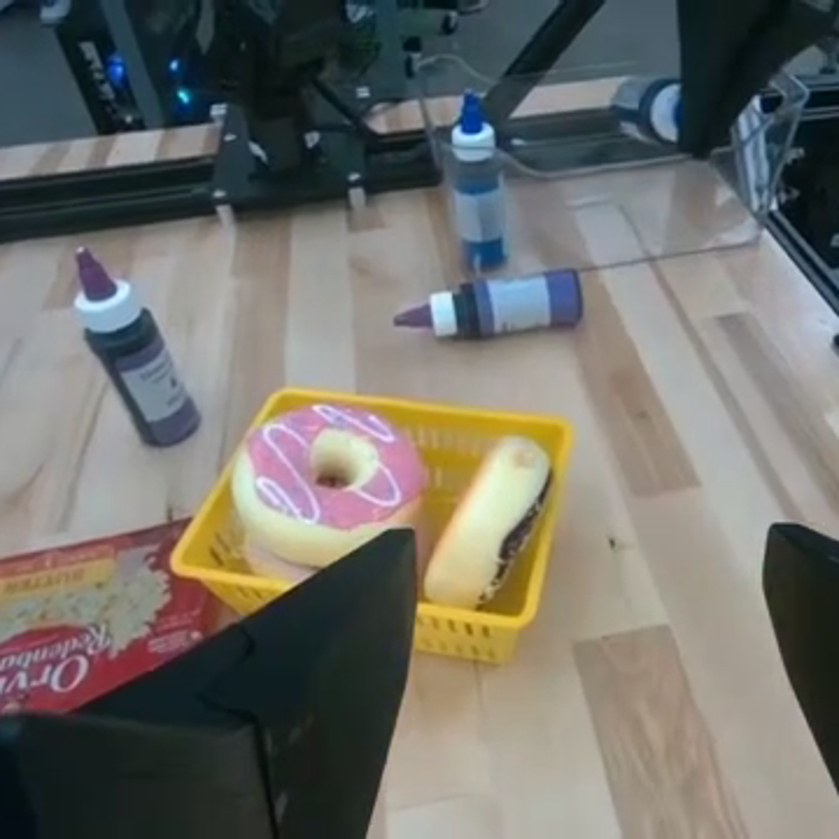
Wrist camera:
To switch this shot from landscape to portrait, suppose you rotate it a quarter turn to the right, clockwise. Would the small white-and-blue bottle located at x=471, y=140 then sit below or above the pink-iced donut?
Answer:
Below
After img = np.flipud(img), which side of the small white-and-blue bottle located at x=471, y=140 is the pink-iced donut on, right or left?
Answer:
Left
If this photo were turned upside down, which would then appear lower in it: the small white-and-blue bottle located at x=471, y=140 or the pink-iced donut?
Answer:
The small white-and-blue bottle
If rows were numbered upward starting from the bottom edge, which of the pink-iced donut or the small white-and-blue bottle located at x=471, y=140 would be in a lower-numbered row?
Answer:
The pink-iced donut
